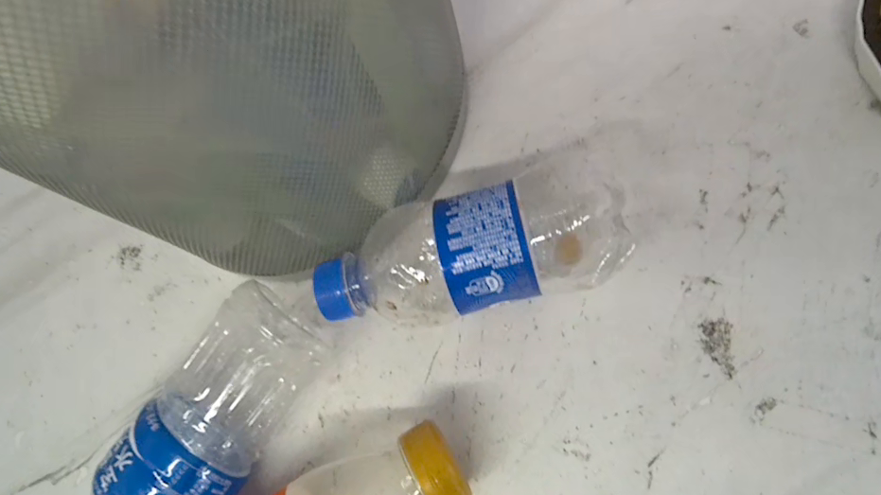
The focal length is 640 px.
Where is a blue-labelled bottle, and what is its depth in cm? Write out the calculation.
Pixel: (169, 476)
Opposite edges: (145, 406), (243, 483)
Apparent span = sqrt((243 - 145)**2 + (483 - 406)**2) = 125 px
Actual span ~ 6.0 cm
Distance from the camera = focal length * actual span / apparent span = 640 * 6.0 / 125 = 30.7 cm
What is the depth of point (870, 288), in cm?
30.0
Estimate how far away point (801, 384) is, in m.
0.294
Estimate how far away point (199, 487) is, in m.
0.301
